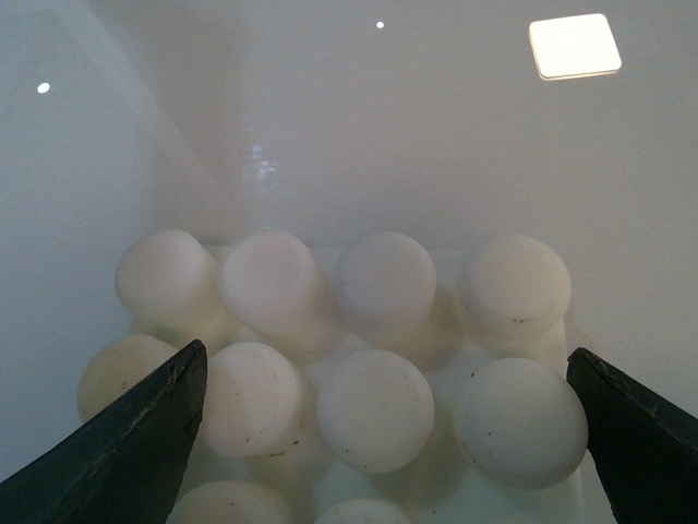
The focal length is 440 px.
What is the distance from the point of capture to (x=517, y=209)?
140mm

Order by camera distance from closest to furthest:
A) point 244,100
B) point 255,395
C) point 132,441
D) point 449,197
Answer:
point 132,441 → point 255,395 → point 449,197 → point 244,100

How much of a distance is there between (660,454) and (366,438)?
52 mm

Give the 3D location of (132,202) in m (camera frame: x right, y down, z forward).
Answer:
(-0.081, -0.024, 0.161)

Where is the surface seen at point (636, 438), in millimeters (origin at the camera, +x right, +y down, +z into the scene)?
(52, 31, 77)

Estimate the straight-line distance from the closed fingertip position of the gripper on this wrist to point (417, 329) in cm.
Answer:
1.7

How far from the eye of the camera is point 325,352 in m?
0.121

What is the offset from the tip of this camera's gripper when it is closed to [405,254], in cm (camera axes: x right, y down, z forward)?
(0.6, -2.6, 0.7)

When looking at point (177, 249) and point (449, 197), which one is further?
point (449, 197)

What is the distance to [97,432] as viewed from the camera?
7.0 centimetres

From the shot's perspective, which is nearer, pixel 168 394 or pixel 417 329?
pixel 168 394

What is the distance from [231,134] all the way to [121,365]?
0.097m

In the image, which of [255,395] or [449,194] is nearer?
[255,395]

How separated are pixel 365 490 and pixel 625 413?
0.202 feet

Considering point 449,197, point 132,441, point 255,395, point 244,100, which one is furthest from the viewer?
point 244,100

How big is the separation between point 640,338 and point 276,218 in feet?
0.379

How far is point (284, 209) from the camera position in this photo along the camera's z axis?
152 mm

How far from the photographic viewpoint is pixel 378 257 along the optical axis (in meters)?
0.108

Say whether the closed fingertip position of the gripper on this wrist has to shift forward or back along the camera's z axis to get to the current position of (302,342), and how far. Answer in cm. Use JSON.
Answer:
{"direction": "forward", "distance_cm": 2.1}

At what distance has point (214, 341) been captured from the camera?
0.125 metres

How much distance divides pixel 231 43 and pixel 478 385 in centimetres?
17.0

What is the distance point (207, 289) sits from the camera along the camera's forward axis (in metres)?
0.118

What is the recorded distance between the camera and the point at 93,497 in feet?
0.205

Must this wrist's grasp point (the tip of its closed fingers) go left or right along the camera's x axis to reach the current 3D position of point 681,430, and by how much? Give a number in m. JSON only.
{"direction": "right", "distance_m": 0.047}

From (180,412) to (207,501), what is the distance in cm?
2.4

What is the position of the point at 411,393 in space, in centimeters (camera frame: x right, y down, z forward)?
(1.3, 2.7, 9.4)

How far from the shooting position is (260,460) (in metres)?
0.111
